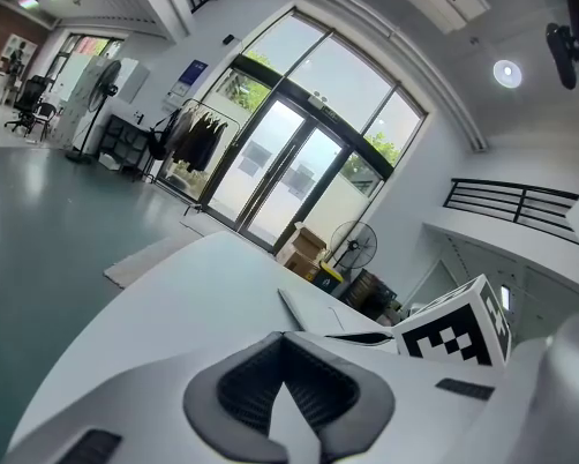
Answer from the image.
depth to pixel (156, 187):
95.5in
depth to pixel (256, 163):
110.9in
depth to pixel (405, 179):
114.2in
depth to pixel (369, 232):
117.3in
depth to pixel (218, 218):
113.8in
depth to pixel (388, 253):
123.4in
